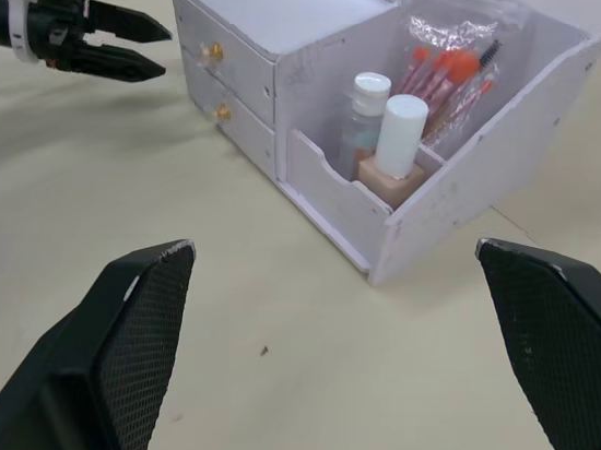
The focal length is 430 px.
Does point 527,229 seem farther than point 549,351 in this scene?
Yes

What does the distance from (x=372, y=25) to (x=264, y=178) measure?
14.3 centimetres

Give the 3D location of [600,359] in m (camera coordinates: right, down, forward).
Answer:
(0.045, 0.020, 0.064)

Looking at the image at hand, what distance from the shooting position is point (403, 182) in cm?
25.8

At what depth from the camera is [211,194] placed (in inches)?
13.43

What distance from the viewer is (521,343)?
0.284 feet

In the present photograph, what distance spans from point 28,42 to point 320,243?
0.269 meters

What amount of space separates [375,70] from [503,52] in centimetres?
9.3

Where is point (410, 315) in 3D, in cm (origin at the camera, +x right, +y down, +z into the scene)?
(7.1, 5.8, 28.3)

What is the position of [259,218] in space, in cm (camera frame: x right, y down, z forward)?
(-3.1, -0.5, 32.9)

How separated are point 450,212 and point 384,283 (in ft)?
0.220

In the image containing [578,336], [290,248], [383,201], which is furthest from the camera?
[290,248]

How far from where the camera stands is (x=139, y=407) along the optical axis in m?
0.071

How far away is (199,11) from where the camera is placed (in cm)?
31.6

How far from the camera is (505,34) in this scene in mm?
302

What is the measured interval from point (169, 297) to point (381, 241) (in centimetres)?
19.4

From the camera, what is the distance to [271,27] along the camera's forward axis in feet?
0.938

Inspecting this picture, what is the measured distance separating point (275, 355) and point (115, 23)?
316mm

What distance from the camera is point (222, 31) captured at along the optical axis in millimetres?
300

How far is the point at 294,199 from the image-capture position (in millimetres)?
325

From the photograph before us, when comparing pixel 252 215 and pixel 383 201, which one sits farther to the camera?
pixel 252 215

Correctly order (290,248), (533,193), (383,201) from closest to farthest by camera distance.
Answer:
(383,201)
(290,248)
(533,193)

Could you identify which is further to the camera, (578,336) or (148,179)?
(148,179)
